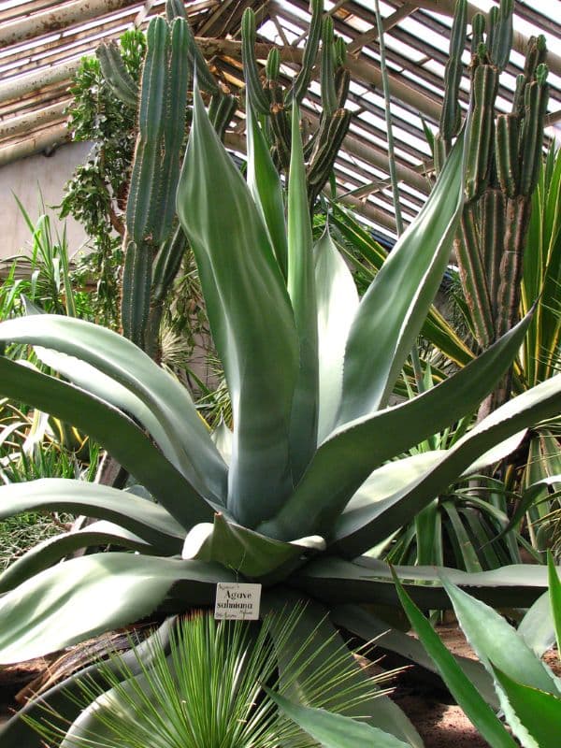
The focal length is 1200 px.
- sensor-to-tall cactus stem at pixel 149,136 distance: 4.7 m
- sensor-to-white label card distance: 3.2 m
- sensor-to-narrow green leaf at pixel 237,313 distance: 3.4 m
- sensor-to-pixel 364,625 distance: 3.4 m
- sensor-to-pixel 148,596 distance: 3.1 m
- sensor-to-pixel 194,163 distance: 3.4 m
- pixel 348,474 observed depth: 3.4 m
